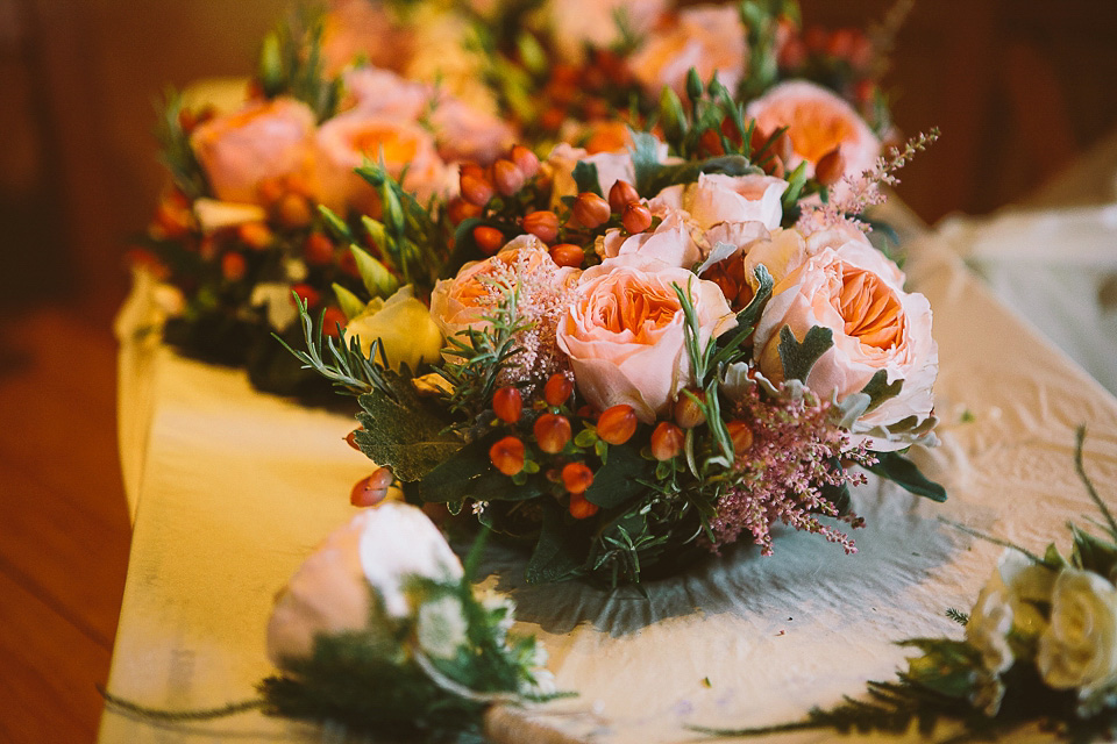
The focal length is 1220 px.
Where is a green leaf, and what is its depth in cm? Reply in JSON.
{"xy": [556, 548], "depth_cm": 49.2}
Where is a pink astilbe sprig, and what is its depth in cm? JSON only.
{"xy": [788, 472], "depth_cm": 47.0}
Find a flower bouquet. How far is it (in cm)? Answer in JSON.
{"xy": [639, 347], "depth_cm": 45.6}
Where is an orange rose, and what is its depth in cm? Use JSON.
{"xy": [255, 148], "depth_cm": 71.6}
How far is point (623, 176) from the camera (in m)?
0.548
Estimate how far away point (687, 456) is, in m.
0.467
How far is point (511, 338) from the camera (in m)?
0.474
